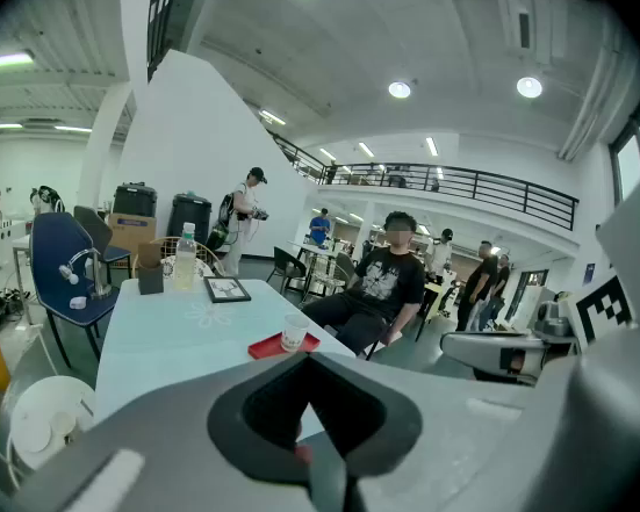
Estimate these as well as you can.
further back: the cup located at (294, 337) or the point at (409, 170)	point at (409, 170)
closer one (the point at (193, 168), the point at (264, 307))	point at (264, 307)
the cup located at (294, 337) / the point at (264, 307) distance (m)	0.26
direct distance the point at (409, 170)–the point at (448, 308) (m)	3.93
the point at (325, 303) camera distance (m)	1.16
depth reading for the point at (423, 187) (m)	4.06
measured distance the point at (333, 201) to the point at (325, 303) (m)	4.61
